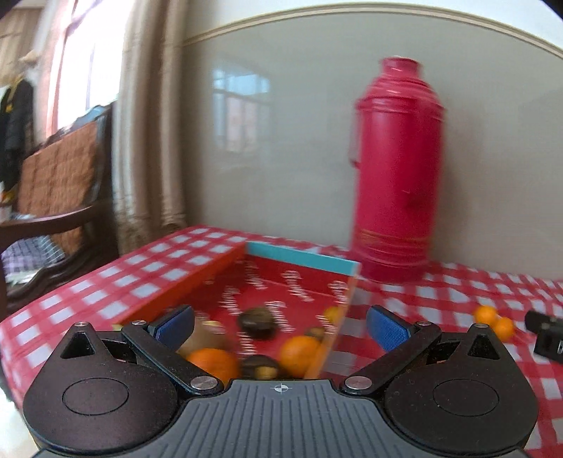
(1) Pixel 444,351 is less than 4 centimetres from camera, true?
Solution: No
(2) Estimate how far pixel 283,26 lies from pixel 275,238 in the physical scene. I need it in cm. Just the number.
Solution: 50.0
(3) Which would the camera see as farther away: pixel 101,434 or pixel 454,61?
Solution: pixel 454,61
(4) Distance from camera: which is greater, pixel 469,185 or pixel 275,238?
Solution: pixel 275,238
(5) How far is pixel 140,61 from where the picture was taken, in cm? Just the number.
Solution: 47.1
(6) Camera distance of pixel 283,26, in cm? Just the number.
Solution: 45.2
